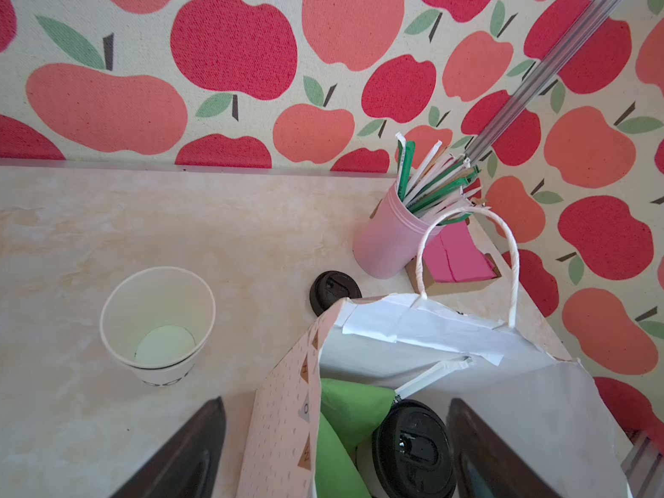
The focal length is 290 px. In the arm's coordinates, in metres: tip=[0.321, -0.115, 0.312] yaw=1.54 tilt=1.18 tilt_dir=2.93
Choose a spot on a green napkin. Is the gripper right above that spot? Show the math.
Green napkin: at (348, 410)
Going straight down, the gripper lands at: (226, 467)
Error right in the image ≈ 0.086 m
Error up in the image ≈ 0.037 m
Image right, in the arm's axes = (cos(yaw), sin(yaw)) = (cos(1.54), sin(1.54)) = (0.031, 1.000)
Image up, in the arm's axes = (-sin(yaw), cos(yaw)) = (-1.000, 0.031)
Move = error right × image right + error up × image up = 0.086 × (0.031, 1.000) + 0.037 × (-1.000, 0.031) = (-0.034, 0.087) m
Goal = tip + move = (0.321, -0.115) + (-0.034, 0.087) = (0.287, -0.028) m
Distance to move = √((-0.034)² + 0.087²) = 0.093 m
Lined up (within 0.02 m)? 0.093 ≥ 0.02, so no
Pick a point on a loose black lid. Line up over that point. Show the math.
Loose black lid: at (333, 291)
Going straight down, the gripper lands at: (226, 467)
Error right in the image ≈ 0.112 m
Error up in the image ≈ 0.220 m
Image right, in the arm's axes = (cos(yaw), sin(yaw)) = (cos(1.54), sin(1.54)) = (0.031, 1.000)
Image up, in the arm's axes = (-sin(yaw), cos(yaw)) = (-1.000, 0.031)
Move = error right × image right + error up × image up = 0.112 × (0.031, 1.000) + 0.220 × (-1.000, 0.031) = (-0.217, 0.119) m
Goal = tip + move = (0.321, -0.115) + (-0.217, 0.119) = (0.104, 0.004) m
Distance to move = √((-0.217)² + 0.119²) = 0.247 m
Lined up before the move (within 0.02 m)? 0.247 ≥ 0.02, so no
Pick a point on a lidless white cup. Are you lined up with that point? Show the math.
Lidless white cup: at (157, 322)
Going straight down, the gripper lands at: (226, 467)
Error right in the image ≈ -0.110 m
Error up in the image ≈ 0.124 m
Image right, in the arm's axes = (cos(yaw), sin(yaw)) = (cos(1.54), sin(1.54)) = (0.031, 1.000)
Image up, in the arm's axes = (-sin(yaw), cos(yaw)) = (-1.000, 0.031)
Move = error right × image right + error up × image up = -0.110 × (0.031, 1.000) + 0.124 × (-1.000, 0.031) = (-0.127, -0.106) m
Goal = tip + move = (0.321, -0.115) + (-0.127, -0.106) = (0.194, -0.221) m
Distance to move = √((-0.127)² + (-0.106)²) = 0.165 m
Lined up (within 0.02 m)? 0.165 ≥ 0.02, so no
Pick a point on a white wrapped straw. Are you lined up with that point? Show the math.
White wrapped straw: at (432, 375)
Going straight down, the gripper lands at: (226, 467)
Error right in the image ≈ 0.155 m
Error up in the image ≈ 0.062 m
Image right, in the arm's axes = (cos(yaw), sin(yaw)) = (cos(1.54), sin(1.54)) = (0.031, 1.000)
Image up, in the arm's axes = (-sin(yaw), cos(yaw)) = (-1.000, 0.031)
Move = error right × image right + error up × image up = 0.155 × (0.031, 1.000) + 0.062 × (-1.000, 0.031) = (-0.057, 0.157) m
Goal = tip + move = (0.321, -0.115) + (-0.057, 0.157) = (0.264, 0.042) m
Distance to move = √((-0.057)² + 0.157²) = 0.167 m
Lined up (within 0.02 m)? 0.167 ≥ 0.02, so no
